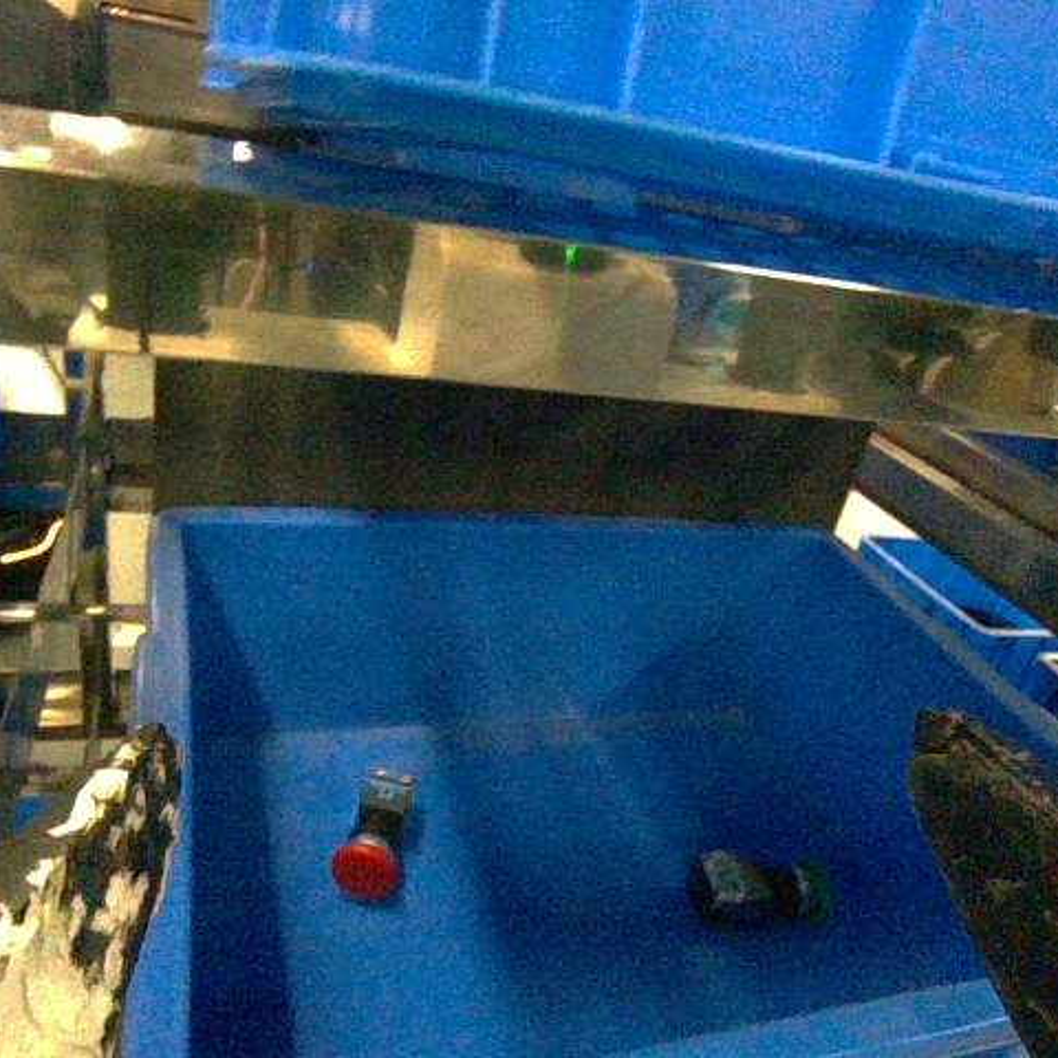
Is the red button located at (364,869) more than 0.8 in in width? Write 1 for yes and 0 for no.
1

